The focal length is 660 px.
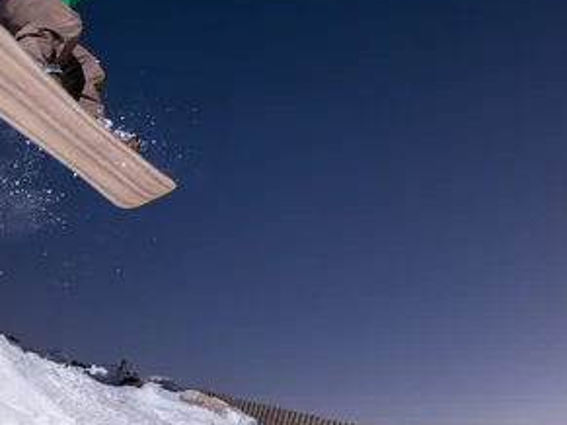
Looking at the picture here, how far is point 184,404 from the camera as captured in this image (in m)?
6.17

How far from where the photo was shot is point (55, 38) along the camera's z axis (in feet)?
16.2

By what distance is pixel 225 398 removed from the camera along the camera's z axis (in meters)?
9.76

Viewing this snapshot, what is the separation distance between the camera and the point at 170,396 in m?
6.51

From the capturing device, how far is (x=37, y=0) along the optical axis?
489 centimetres

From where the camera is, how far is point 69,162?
545 cm

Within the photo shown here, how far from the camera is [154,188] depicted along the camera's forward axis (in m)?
5.73

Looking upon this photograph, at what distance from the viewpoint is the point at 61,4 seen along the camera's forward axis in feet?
16.2

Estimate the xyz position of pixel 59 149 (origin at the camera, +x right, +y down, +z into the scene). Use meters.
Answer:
(-1.79, -0.52, 5.31)

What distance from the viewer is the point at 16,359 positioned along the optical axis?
444 centimetres

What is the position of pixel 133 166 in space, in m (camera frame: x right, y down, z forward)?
(-1.23, -0.38, 5.44)

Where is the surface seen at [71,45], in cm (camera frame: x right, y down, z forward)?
(-164, -129, 506)
